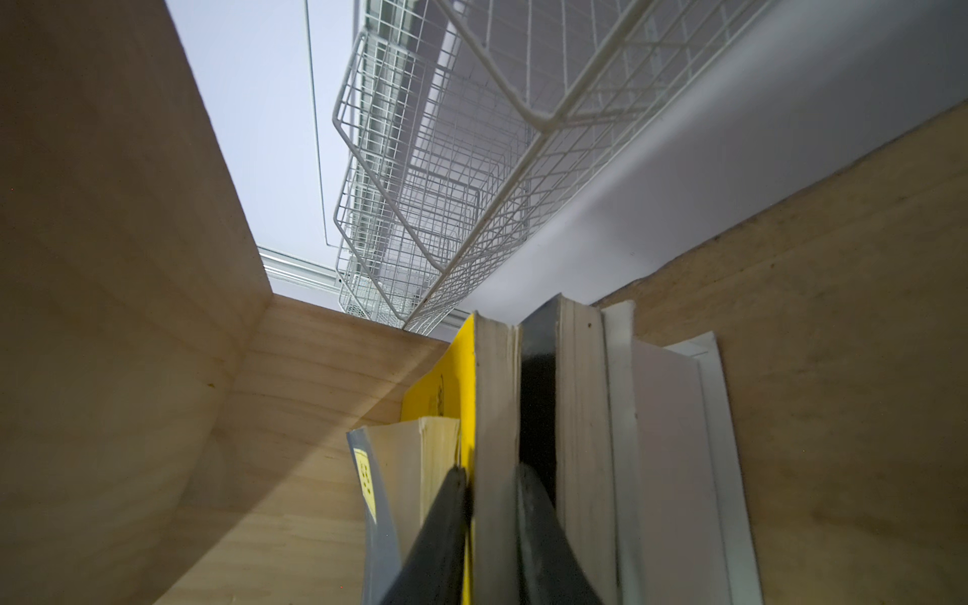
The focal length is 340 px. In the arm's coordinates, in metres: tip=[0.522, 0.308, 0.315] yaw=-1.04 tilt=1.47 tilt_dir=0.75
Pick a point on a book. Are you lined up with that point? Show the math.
Book: at (469, 389)
Going straight down, the gripper lands at: (485, 485)
Offset right in the picture ≈ 0.027 m, after correcting for the viewing angle (in raw pixels, the point is left of the landing spot)
Offset up in the picture ≈ 0.008 m
Picture right, in the arm's axes = (cos(yaw), sin(yaw)) = (cos(-1.04), sin(-1.04)) = (0.506, -0.862)
Picture up, in the arm's axes = (-sin(yaw), cos(yaw)) = (0.862, 0.506)
Move = offset right * picture right + offset up * picture up = 0.027 * (0.506, -0.862) + 0.008 * (0.862, 0.506) = (0.021, -0.019) m
Target = tip + move = (0.522, 0.308) + (0.021, -0.019) = (0.543, 0.289) m
Length of the move = sqrt(0.021^2 + (-0.019)^2) = 0.028 m
Lined up (within 0.02 m)? 0.028 >= 0.02, so no
